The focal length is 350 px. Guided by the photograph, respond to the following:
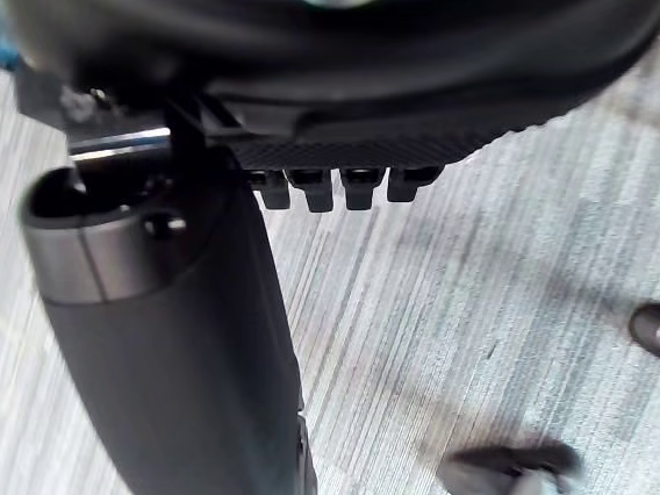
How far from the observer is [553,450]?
1.546ft

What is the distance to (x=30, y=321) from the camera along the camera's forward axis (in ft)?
3.242

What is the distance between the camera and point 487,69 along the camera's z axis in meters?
0.045

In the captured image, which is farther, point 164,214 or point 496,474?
point 496,474

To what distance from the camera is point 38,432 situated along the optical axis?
911mm

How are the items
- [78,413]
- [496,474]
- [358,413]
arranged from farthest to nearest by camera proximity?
[78,413] > [358,413] > [496,474]

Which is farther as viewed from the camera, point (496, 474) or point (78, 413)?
point (78, 413)

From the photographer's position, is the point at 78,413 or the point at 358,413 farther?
the point at 78,413

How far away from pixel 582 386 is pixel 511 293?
0.147 m

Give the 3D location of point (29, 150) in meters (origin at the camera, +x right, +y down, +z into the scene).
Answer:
(-0.976, -0.315, 1.115)

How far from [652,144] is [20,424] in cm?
154.1

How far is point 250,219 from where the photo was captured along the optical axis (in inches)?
2.25

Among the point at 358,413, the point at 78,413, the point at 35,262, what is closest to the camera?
the point at 35,262

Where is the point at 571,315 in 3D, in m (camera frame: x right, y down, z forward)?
(0.327, 0.093, 0.480)

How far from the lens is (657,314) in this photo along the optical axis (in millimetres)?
443

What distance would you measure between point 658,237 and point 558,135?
0.605ft

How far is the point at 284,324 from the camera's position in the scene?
6.6 centimetres

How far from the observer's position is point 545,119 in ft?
0.191

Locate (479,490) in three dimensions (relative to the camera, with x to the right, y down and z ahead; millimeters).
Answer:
(207, 339, 479)

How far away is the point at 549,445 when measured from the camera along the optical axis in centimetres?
47.3

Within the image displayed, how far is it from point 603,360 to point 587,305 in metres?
0.074

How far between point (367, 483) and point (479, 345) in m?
0.288

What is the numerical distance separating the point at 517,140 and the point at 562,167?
0.074m
